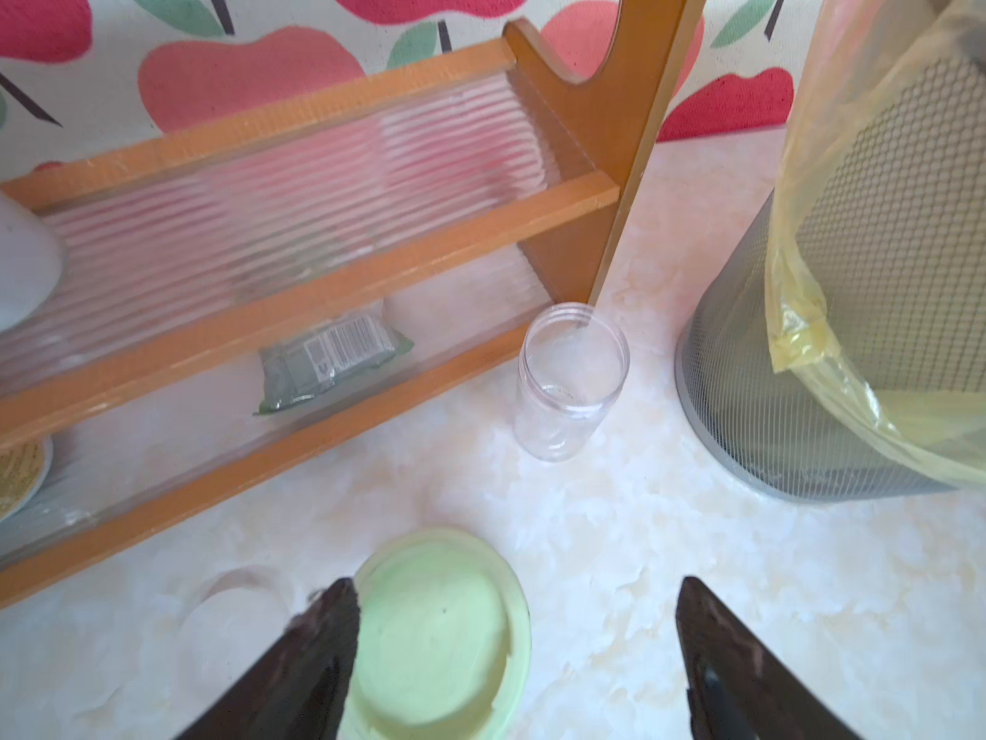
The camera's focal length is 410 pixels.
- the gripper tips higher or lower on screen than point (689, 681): Higher.
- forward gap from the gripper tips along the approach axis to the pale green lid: 2.7 centimeters.
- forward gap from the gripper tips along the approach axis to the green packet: 22.2 centimeters.
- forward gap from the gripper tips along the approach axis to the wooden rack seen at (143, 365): 9.4 centimeters.
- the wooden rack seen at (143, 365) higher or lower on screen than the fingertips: Higher.
